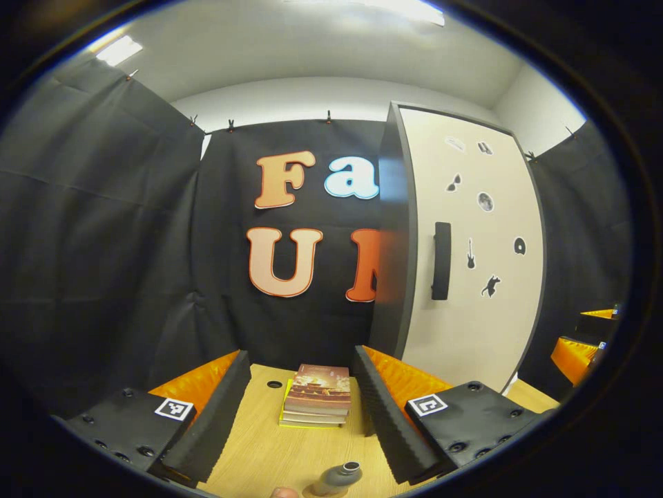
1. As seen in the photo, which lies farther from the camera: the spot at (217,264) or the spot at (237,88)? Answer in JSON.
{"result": "spot at (237,88)"}
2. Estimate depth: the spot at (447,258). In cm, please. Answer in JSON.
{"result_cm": 33.1}
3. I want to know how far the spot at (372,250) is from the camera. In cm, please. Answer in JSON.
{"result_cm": 84.1}
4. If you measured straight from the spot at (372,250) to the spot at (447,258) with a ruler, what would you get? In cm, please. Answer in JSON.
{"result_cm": 51.2}
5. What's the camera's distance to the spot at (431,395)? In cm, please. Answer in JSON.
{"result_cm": 7.5}
